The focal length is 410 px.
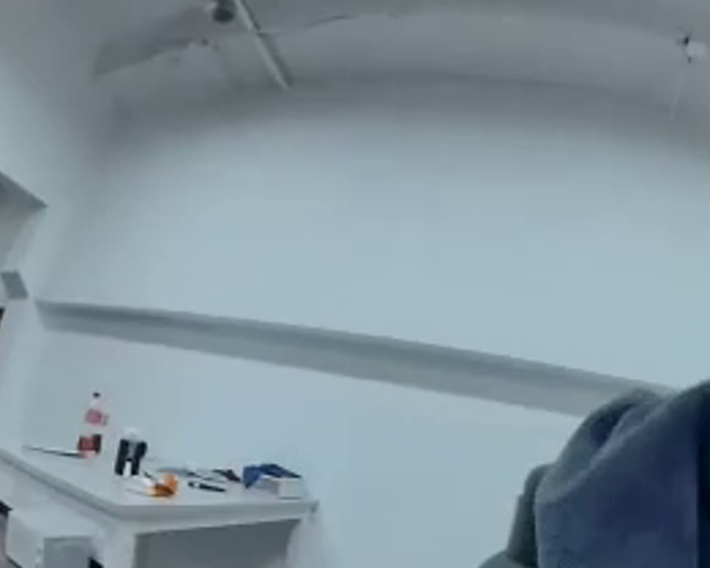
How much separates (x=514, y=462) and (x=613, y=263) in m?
0.99

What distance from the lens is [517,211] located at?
1891mm

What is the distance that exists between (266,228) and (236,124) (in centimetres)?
99.0

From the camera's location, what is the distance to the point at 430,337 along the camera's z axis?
177.4 cm

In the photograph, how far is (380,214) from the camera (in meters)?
2.16

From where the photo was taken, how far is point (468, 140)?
2180 millimetres

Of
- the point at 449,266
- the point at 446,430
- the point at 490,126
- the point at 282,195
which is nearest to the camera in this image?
the point at 446,430

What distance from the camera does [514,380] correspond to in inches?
63.26

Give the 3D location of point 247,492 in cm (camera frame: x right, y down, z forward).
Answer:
(-46.3, 76.5, 154.5)

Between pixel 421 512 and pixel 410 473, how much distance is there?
169mm

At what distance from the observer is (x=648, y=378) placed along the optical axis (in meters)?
1.34

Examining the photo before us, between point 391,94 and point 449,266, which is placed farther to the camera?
point 391,94

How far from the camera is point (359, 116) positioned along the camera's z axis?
254.4 cm

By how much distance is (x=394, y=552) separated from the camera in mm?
1488

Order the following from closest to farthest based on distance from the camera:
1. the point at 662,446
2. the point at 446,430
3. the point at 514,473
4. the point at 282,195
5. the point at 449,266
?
the point at 662,446
the point at 514,473
the point at 446,430
the point at 449,266
the point at 282,195

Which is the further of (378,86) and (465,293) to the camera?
(378,86)

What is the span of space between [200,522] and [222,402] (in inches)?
39.89

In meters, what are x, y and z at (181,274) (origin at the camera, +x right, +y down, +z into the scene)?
(-0.977, -0.082, 2.523)

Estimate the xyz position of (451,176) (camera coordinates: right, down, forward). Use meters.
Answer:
(0.451, -0.549, 2.109)

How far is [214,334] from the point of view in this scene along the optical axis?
231.3 cm

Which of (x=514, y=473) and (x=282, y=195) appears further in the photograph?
(x=282, y=195)

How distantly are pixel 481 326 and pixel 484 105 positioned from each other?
4.278 feet

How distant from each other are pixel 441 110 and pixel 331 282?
112.9cm
